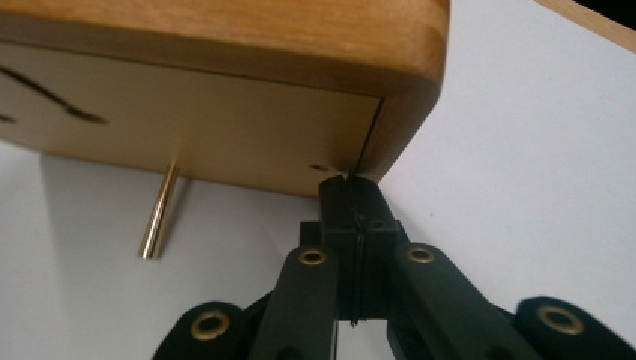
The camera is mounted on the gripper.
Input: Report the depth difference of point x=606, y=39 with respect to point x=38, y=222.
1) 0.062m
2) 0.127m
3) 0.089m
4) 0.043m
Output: 2)
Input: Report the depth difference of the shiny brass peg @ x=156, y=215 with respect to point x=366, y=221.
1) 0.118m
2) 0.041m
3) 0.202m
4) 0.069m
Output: 4)
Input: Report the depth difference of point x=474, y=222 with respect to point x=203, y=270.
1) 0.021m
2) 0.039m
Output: 1)
